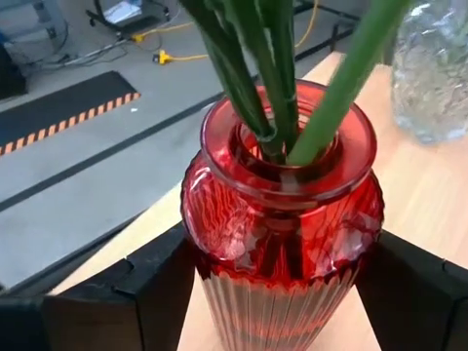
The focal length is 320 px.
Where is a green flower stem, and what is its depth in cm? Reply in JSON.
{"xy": [326, 118], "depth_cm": 6.4}
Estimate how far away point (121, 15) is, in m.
2.790
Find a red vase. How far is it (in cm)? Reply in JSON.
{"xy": [283, 222], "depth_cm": 7.4}
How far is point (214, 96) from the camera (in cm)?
216.5
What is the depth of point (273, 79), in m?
0.061
